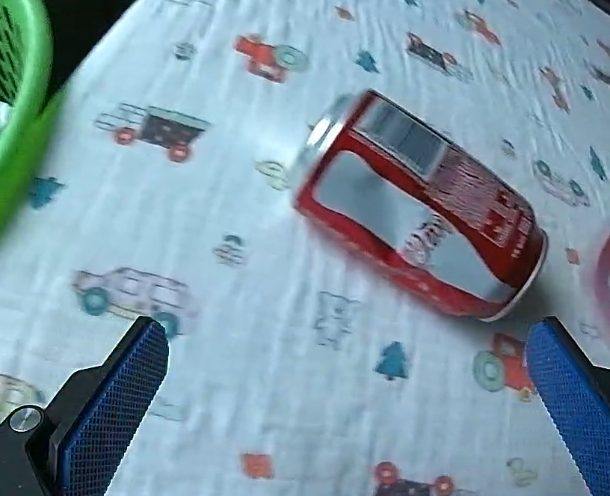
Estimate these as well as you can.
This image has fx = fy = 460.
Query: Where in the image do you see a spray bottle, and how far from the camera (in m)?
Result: I don't see the spray bottle anywhere in the frame.
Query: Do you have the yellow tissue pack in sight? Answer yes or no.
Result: No
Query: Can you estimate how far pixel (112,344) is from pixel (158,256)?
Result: 0.044 meters
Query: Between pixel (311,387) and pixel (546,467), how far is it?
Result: 0.140 meters
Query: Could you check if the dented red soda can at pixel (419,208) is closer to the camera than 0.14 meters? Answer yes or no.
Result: No
